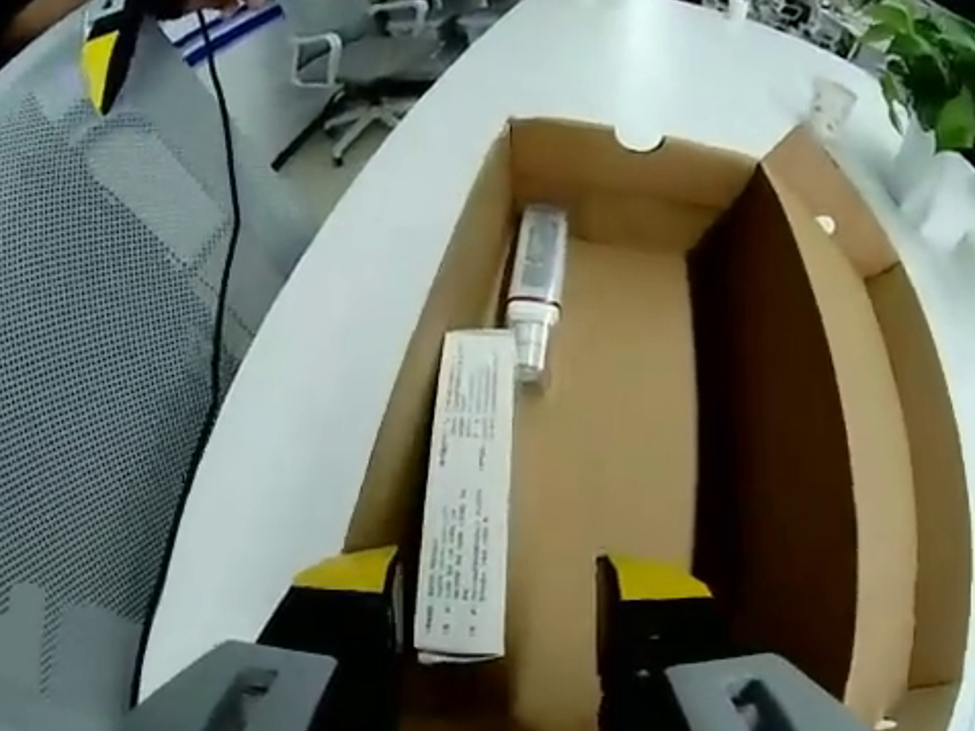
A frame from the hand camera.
Q: Would you mind estimating how wide the white tube at <545, 228> is (cm)? Leave out the unit.
A: 2.7
Q: is the box at <468, 478> over 5.7 centimeters wide
Write 1 for yes and 0 for no.
A: 0
Q: What's farther from the viewpoint: the box at <468, 478> or the white tube at <545, 228>?
A: white tube
Q: how far apart the box at <468, 478> and the white tube at <545, 228>
Report lengths in cm. Leave out the unit.
A: 17.0
